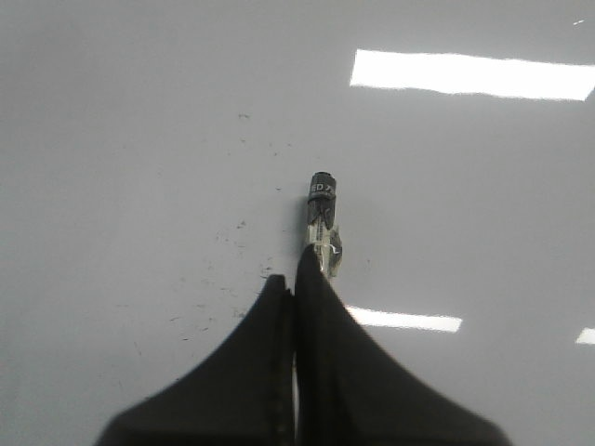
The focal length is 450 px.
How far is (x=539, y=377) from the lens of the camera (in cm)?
33.1

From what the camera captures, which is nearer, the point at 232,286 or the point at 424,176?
the point at 232,286

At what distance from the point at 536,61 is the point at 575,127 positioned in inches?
2.61

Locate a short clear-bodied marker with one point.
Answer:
[321, 218]

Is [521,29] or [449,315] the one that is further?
[521,29]

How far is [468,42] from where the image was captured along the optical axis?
15.79 inches

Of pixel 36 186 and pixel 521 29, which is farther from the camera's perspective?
pixel 521 29

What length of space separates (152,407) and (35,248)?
0.331 meters

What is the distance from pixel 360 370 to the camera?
7.6 cm

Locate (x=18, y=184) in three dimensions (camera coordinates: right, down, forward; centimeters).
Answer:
(-21.6, -1.4, 35.5)

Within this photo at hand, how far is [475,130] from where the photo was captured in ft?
1.246

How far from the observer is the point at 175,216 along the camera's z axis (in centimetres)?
35.2

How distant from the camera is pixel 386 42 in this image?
0.397 meters

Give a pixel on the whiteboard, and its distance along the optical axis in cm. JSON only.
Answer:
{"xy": [138, 139], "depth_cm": 36.8}

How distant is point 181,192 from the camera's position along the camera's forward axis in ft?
1.172

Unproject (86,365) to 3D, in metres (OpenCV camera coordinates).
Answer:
(-0.147, 0.114, 0.321)

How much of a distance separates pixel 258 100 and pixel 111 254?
0.168 m

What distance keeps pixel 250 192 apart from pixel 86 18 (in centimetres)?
21.0

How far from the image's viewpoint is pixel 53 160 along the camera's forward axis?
361mm
